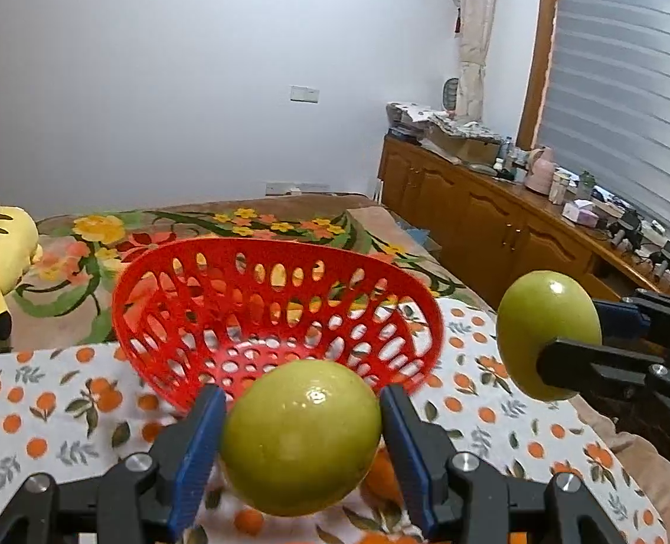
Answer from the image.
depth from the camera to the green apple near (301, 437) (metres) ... 0.090
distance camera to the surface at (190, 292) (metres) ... 0.342
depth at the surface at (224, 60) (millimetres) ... 1642
